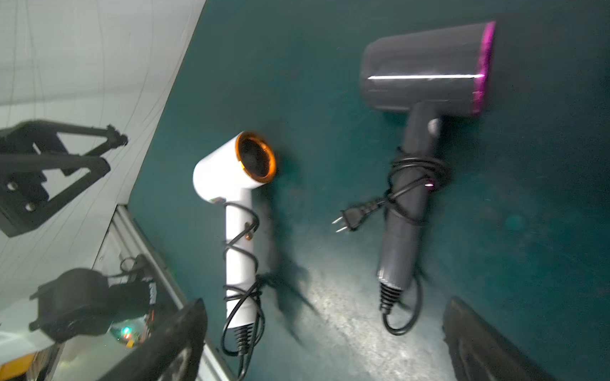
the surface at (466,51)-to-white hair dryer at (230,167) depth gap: 15.1 cm
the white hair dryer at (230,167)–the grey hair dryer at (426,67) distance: 26.1 cm
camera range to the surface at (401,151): 23.6 cm
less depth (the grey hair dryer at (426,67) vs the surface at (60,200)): the grey hair dryer at (426,67)
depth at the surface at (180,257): 50.3 cm
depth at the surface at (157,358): 7.7 cm
